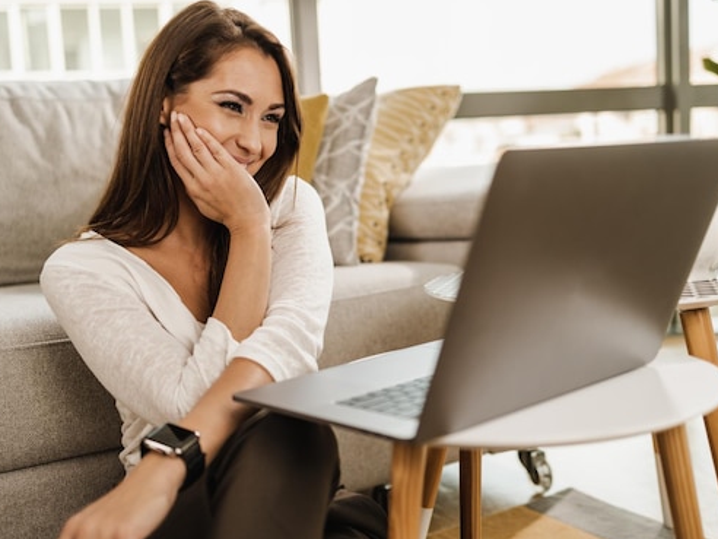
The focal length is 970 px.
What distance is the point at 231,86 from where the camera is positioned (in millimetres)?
1299

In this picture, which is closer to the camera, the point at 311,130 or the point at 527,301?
the point at 527,301

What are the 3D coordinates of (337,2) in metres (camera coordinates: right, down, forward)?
(-0.07, -0.83, 3.05)

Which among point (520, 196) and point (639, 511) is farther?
point (639, 511)

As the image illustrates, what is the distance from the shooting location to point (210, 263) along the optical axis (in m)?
1.36

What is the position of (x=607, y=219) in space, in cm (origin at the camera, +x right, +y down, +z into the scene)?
(20, -4, 78)

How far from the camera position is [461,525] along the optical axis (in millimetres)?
1305

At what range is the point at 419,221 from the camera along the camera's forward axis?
7.20 ft

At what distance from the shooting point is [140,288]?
1.22 meters

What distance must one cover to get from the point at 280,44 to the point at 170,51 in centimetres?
15

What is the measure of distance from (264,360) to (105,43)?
1.97 meters

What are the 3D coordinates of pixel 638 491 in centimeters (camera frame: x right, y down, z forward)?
(57, 45, 197)

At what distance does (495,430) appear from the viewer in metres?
0.77

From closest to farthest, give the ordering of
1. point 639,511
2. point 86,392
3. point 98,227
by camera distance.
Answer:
point 98,227, point 86,392, point 639,511

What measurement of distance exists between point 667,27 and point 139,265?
273 centimetres

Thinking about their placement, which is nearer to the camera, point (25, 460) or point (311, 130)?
point (25, 460)

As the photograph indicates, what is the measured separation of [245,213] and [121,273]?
17 centimetres

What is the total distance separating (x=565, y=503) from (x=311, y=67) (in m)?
1.59

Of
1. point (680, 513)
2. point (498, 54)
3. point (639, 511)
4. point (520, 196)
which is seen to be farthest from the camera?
point (498, 54)

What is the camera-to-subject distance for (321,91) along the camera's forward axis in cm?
299

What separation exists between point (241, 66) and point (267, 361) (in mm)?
437

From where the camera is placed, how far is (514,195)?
0.68 meters

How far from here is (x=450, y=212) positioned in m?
2.13
